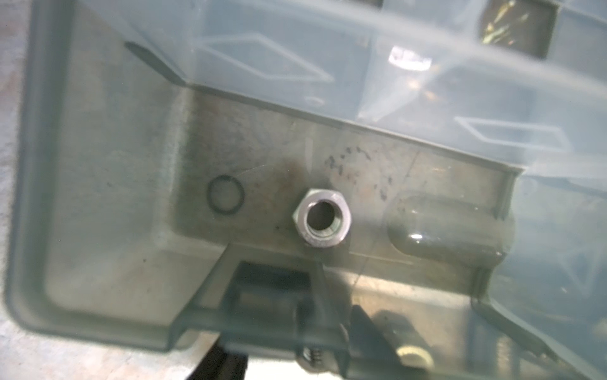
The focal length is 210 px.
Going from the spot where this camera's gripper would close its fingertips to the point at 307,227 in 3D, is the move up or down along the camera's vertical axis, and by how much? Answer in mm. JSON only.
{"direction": "up", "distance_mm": 39}

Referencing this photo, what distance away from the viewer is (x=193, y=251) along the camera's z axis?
0.289 ft

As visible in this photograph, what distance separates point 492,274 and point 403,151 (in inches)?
2.66

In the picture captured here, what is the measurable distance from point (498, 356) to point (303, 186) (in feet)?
0.362

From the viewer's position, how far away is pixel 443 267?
0.097 meters

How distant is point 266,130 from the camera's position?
88 millimetres

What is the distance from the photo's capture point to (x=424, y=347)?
103 millimetres

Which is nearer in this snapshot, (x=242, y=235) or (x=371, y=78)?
(x=371, y=78)

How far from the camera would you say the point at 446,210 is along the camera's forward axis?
95mm

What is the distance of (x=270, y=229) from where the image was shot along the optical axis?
9.1cm

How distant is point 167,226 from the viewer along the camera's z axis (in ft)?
0.288

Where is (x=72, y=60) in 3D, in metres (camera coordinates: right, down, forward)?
(-0.046, -0.026, 0.043)

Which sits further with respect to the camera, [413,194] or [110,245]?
[413,194]

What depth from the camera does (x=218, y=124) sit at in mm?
86

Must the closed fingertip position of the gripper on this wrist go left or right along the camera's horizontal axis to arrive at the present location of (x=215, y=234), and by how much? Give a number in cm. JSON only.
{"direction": "left", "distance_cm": 3.4}

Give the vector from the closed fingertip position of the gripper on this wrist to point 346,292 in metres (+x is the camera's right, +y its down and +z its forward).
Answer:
(0.023, -0.010, 0.003)

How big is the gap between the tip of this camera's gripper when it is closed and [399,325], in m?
0.050

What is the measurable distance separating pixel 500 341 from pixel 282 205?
0.362ft

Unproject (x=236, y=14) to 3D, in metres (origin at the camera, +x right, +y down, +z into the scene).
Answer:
(-0.011, -0.029, 0.037)

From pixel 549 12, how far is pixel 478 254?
0.325 feet

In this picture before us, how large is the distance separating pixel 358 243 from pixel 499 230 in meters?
0.064

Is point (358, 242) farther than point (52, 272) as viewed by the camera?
Yes

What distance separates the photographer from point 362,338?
7.2cm

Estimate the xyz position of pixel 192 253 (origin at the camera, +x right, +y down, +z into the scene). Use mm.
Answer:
(-44, 22, 88)
